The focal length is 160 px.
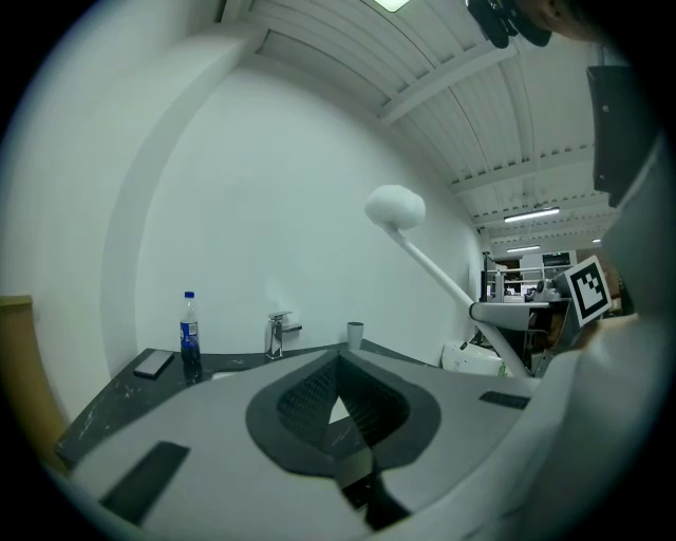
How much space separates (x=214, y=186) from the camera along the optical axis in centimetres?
57.8

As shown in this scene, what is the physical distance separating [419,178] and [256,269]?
2084 mm

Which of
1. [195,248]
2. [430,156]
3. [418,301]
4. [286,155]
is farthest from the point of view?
[430,156]

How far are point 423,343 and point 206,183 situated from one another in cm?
211.5

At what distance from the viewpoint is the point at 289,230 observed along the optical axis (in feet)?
2.593

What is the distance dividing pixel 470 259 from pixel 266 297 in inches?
152.46

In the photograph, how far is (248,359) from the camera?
0.591m

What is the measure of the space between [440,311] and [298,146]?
2.197m

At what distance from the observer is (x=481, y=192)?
2.666 m

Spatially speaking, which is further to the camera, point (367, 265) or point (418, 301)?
point (418, 301)

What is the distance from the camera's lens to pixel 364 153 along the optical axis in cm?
115.4

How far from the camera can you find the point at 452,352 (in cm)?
166.2

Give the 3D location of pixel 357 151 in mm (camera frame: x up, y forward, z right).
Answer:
(967, 1108, 142)

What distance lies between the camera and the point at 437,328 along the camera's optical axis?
170.5 cm

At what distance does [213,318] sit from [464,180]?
13.741ft

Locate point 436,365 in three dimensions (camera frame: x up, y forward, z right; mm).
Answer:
(-1217, 1702, 1250)

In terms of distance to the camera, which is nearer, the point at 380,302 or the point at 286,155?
the point at 286,155

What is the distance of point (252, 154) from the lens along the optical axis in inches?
26.61

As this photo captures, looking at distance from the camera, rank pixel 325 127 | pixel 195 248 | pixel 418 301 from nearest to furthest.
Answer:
1. pixel 195 248
2. pixel 325 127
3. pixel 418 301

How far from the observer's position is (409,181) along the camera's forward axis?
1531 millimetres

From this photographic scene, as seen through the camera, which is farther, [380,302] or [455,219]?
[455,219]

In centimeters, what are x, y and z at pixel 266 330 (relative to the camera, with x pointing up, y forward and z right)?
(-28.4, 70.1, -35.1)

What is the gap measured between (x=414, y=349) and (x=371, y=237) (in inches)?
45.60
